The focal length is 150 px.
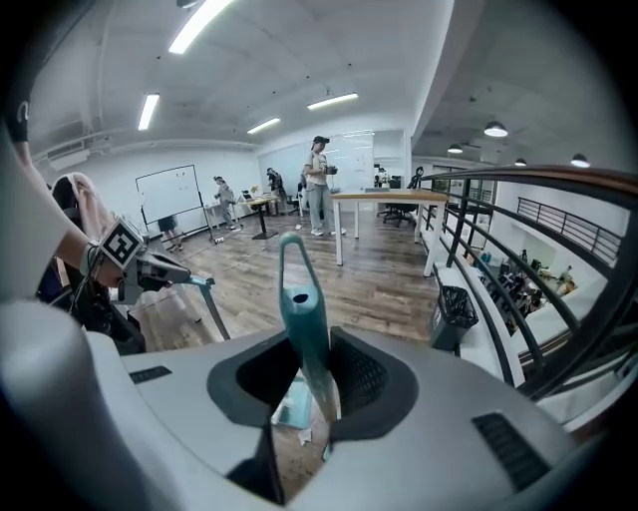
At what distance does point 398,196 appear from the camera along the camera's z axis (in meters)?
1.095

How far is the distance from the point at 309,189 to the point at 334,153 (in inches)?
106.97

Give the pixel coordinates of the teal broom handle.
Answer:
(302, 320)

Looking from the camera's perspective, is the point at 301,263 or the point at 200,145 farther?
the point at 200,145

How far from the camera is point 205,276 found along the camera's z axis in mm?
1684

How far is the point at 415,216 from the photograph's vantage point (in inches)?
123.48

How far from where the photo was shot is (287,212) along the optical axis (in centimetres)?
524.8

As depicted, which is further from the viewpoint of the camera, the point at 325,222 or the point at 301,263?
the point at 325,222

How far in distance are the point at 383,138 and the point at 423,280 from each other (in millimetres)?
4924

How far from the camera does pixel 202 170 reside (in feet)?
12.308

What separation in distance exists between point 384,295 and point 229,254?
2.345 metres

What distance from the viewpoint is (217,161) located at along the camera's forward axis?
13.478 feet

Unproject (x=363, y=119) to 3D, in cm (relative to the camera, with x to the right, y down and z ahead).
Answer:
(128.9, -379.1, 332.9)

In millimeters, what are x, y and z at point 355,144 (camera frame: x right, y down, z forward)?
(1101, -3193, 3776)

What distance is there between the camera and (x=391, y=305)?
3.418 feet

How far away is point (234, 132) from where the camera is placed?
12.806 ft

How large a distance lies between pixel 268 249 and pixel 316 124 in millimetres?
4371

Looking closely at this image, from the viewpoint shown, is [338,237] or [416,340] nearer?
[416,340]
